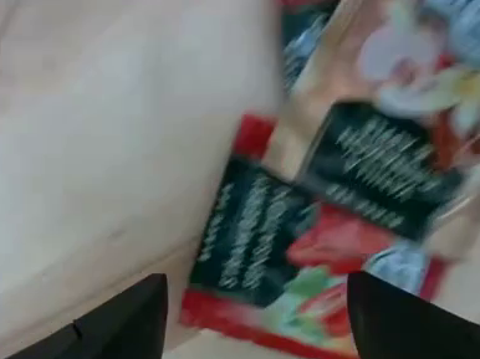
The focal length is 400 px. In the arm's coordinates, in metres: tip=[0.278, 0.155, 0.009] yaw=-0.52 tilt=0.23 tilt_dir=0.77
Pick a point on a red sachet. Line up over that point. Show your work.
Red sachet: pixel (302, 263)
Where the gripper would land: (254, 279)
Error right in the picture ≈ 0.015 m
Error up in the picture ≈ 0.005 m
Picture right, in the arm's axes = (cos(yaw), sin(yaw)) = (cos(-0.52), sin(-0.52)) = (0.868, -0.497)
Picture up, in the arm's axes = (-sin(yaw), cos(yaw)) = (0.497, 0.868)
Move = error right × picture right + error up × picture up = 0.015 × (0.868, -0.497) + 0.005 × (0.497, 0.868) = (0.016, -0.003) m
Goal = tip + move = (0.278, 0.155) + (0.016, -0.003) = (0.294, 0.152) m
Distance to move = √(0.016² + (-0.003)²) = 0.016 m
Already lined up (within 0.02 m)? 0.016 < 0.02, so yes
